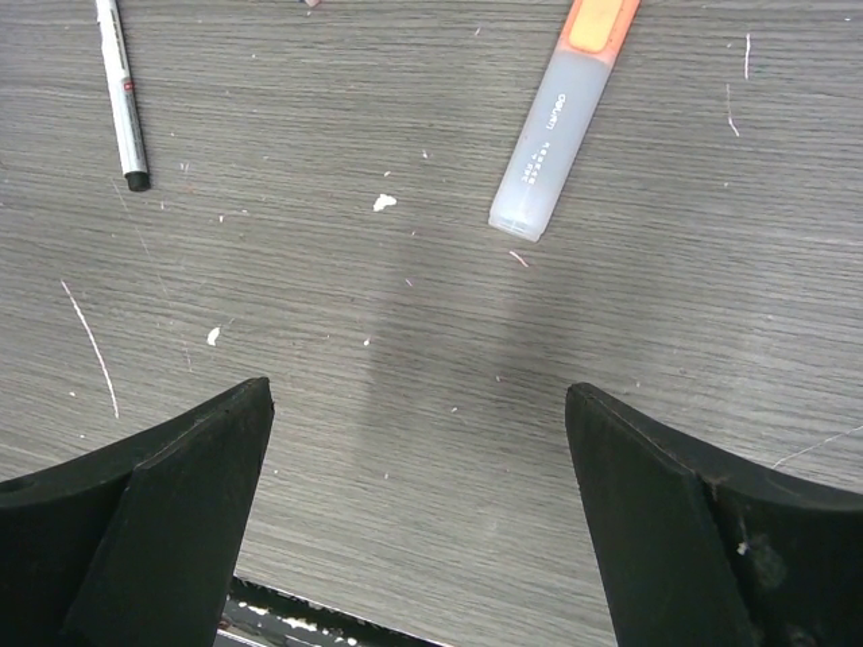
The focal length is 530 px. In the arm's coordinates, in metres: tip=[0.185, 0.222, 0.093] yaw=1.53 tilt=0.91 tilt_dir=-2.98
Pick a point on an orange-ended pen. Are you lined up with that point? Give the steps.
Orange-ended pen: at (598, 23)
Going straight down, the gripper lands at: (468, 372)
Gap right in the picture ~ 0.055 m
Gap up in the picture ~ 0.132 m
Picture right, in the arm's axes = (cos(yaw), sin(yaw)) = (cos(1.53), sin(1.53)) = (0.041, 0.999)
Picture up, in the arm's axes = (-sin(yaw), cos(yaw)) = (-0.999, 0.041)
Move = gap right * picture right + gap up * picture up = 0.055 * (0.041, 0.999) + 0.132 * (-0.999, 0.041) = (-0.130, 0.060) m
Goal = tip + move = (0.185, 0.222) + (-0.130, 0.060) = (0.055, 0.282) m
Length of the move = sqrt((-0.130)**2 + 0.060**2) = 0.143 m
Lined up (within 0.02 m)? 0.143 >= 0.02, so no
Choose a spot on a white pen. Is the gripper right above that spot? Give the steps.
White pen: at (122, 86)
Going straight down, the gripper lands at: (468, 372)
Gap right in the picture ~ -0.168 m
Gap up in the picture ~ 0.139 m
Picture right, in the arm's axes = (cos(yaw), sin(yaw)) = (cos(1.53), sin(1.53)) = (0.041, 0.999)
Picture up, in the arm's axes = (-sin(yaw), cos(yaw)) = (-0.999, 0.041)
Move = gap right * picture right + gap up * picture up = -0.168 * (0.041, 0.999) + 0.139 * (-0.999, 0.041) = (-0.146, -0.162) m
Goal = tip + move = (0.185, 0.222) + (-0.146, -0.162) = (0.039, 0.060) m
Length of the move = sqrt((-0.146)**2 + (-0.162)**2) = 0.218 m
Lined up (within 0.02 m)? 0.218 >= 0.02, so no
